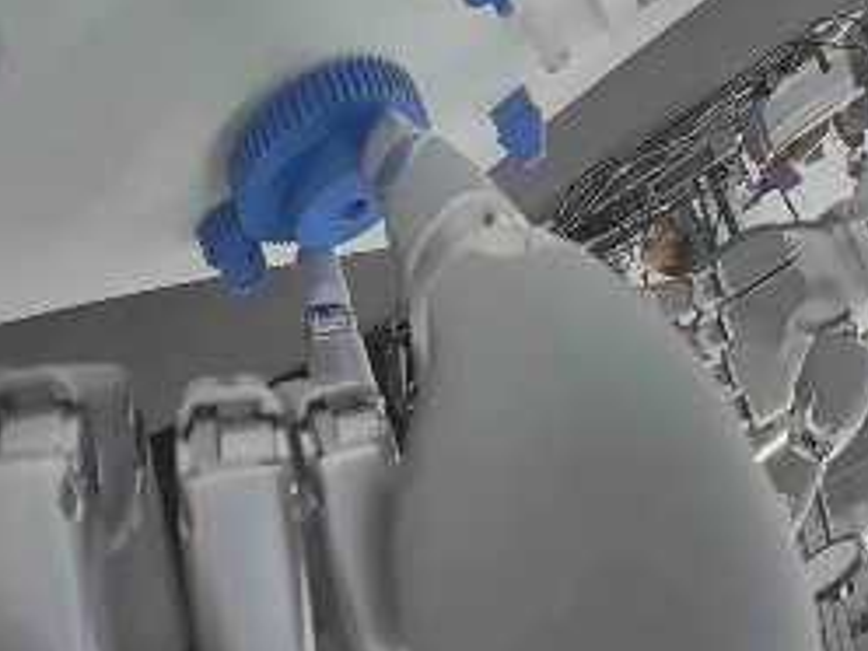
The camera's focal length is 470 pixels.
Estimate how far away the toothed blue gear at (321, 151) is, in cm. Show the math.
Actual size ~ 5.3 cm
Endpoints: (279, 240), (367, 58)
Size in the image = sqrt((367 - 279)**2 + (240 - 58)**2) = 202 px
Depth = focal length * actual size / size in the image = 470 * 5.3 / 202 = 12.3 cm
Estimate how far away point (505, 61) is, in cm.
16.1
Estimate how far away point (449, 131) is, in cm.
18.9
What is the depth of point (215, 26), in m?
0.078
